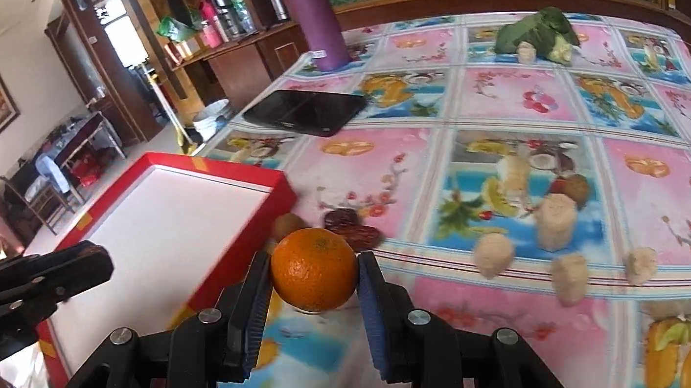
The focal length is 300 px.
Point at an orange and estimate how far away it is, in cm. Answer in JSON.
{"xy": [311, 265], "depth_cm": 10.5}
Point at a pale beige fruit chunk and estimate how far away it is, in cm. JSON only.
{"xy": [494, 251], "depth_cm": 13.8}
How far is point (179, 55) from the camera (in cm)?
178.5
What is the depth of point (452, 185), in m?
0.203
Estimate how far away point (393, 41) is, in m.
0.481
